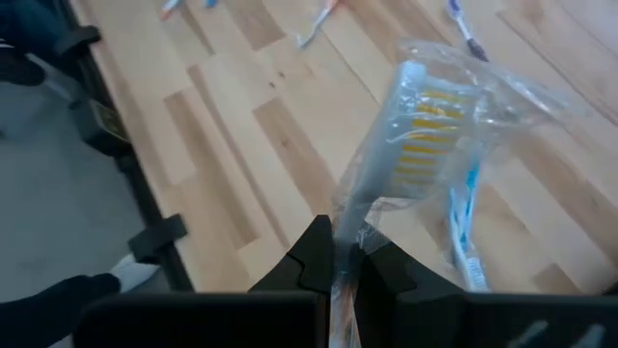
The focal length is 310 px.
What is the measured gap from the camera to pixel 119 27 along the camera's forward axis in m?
0.43

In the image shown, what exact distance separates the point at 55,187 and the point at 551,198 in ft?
5.63

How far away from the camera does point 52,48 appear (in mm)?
1028

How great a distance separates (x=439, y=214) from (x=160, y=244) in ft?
0.96

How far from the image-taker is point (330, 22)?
41.2 cm

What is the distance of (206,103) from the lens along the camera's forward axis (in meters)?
0.39

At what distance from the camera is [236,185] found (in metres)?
0.35

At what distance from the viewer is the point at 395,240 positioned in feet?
1.05

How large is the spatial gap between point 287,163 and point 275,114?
65 millimetres

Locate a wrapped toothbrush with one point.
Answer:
[416, 130]

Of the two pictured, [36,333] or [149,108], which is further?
[36,333]

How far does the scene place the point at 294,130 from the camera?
1.204ft

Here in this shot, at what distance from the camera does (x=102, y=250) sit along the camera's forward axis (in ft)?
4.14

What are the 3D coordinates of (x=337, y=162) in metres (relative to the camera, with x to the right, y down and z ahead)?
(0.032, -0.014, 0.350)

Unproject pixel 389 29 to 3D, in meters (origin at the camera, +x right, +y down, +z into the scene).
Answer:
(0.104, -0.187, 0.403)

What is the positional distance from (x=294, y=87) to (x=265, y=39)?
3.34 inches

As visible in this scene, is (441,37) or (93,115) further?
(441,37)

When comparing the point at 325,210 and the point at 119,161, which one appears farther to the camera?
the point at 119,161
